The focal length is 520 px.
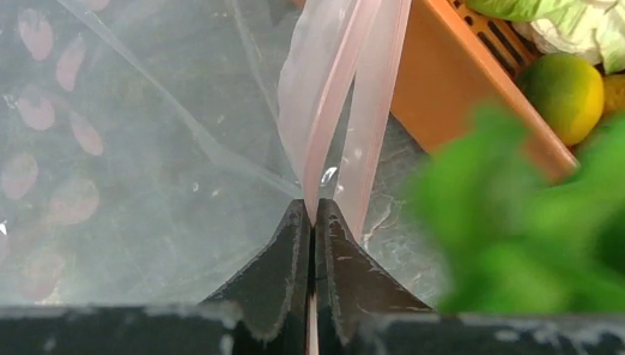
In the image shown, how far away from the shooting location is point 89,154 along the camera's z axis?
0.342 meters

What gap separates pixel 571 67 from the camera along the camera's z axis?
345 millimetres

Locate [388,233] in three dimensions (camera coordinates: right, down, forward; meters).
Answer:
(0.061, 0.044, 0.415)

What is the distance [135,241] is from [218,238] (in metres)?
0.054

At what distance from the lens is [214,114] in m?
0.367

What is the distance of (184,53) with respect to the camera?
0.363 m

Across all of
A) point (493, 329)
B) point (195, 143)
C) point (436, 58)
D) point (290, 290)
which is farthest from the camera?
point (195, 143)

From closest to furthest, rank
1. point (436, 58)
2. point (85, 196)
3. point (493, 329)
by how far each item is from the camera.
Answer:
point (493, 329), point (436, 58), point (85, 196)

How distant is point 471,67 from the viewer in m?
0.266

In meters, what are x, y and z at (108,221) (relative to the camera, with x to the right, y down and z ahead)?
(-0.134, 0.028, 0.343)

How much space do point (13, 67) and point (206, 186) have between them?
0.145m

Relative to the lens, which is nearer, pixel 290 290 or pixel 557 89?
pixel 290 290

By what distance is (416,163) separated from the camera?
1.396ft

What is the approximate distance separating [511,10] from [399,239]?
0.196 meters

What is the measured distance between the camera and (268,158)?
373mm

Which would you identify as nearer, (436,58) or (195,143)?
(436,58)

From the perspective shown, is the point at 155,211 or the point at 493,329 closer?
the point at 493,329

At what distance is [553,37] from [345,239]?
329mm

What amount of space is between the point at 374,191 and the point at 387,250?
4.8 cm

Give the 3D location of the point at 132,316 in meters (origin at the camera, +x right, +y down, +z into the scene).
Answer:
(-0.012, 0.009, 0.034)

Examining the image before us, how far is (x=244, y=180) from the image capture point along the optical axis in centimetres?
37.1

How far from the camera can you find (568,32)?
14.54 inches
